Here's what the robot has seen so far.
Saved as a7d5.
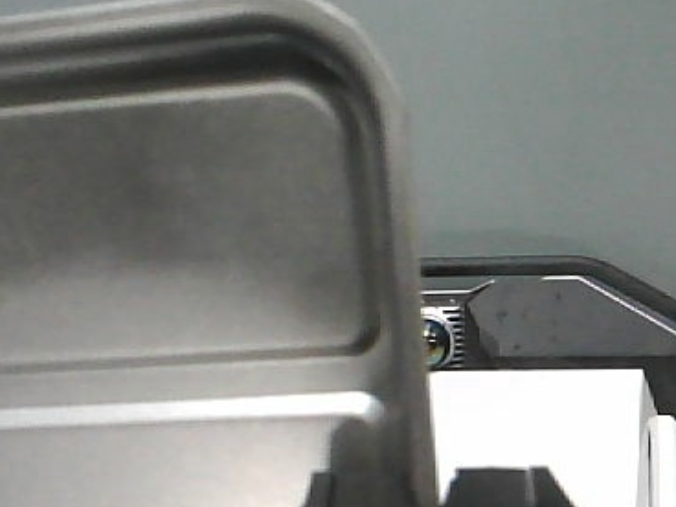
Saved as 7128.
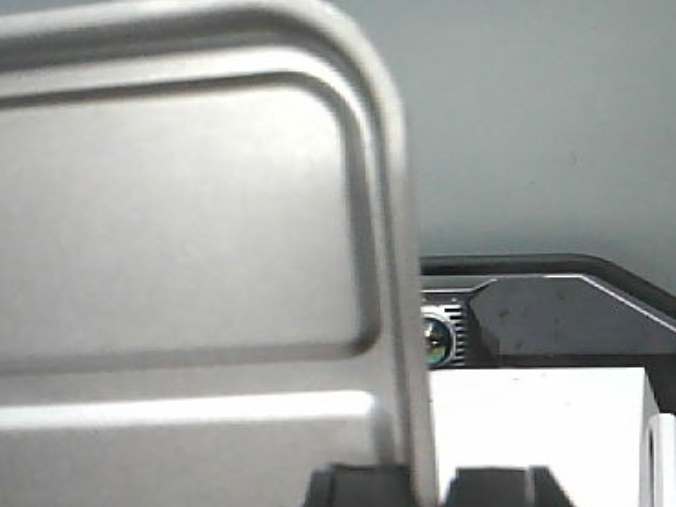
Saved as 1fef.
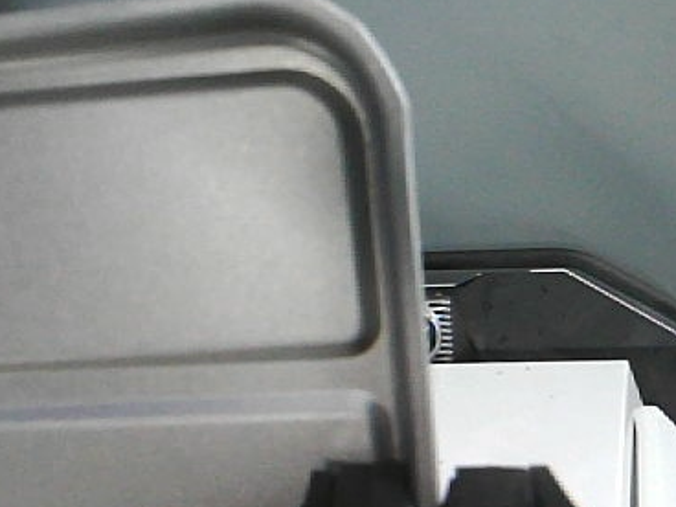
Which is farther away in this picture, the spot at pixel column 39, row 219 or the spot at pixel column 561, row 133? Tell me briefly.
That would be the spot at pixel column 561, row 133.
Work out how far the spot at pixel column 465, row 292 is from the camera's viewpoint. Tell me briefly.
I'd say 1006 millimeters.
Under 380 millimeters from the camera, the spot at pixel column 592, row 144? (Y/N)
N
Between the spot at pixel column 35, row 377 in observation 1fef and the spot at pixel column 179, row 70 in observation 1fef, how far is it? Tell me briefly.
Around 43 millimeters.
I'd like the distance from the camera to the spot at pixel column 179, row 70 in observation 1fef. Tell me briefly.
Roughly 121 millimeters.
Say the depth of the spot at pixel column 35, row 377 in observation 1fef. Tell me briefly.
Roughly 119 millimeters from the viewpoint.
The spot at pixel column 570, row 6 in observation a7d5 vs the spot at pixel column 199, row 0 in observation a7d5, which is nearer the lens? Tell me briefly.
The closer one is the spot at pixel column 199, row 0 in observation a7d5.
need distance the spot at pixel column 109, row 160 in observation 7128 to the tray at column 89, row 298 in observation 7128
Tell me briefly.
approx 20 millimeters
